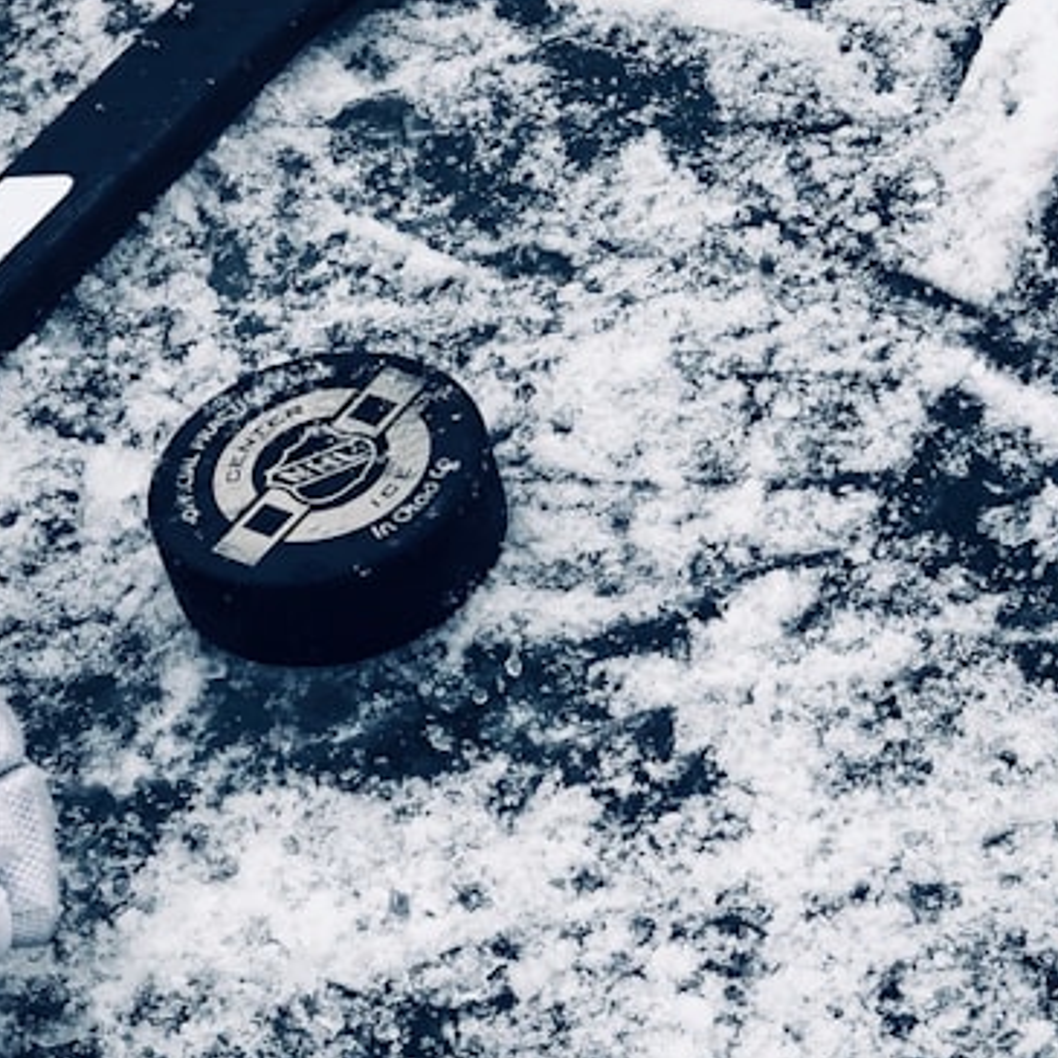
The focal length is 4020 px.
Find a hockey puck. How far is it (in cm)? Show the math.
Pixel: (328, 508)
Opposite edges: (163, 563), (491, 450)
Size in pixels = sqrt((491 - 163)^2 + (563 - 450)^2) = 347 px
Real size: about 7.8 cm
Distance = focal length * real size / size in pixels = 4020 * 7.8 / 347 = 90.4 cm
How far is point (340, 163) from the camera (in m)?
1.052
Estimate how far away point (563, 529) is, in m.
0.929
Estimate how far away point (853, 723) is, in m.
0.868
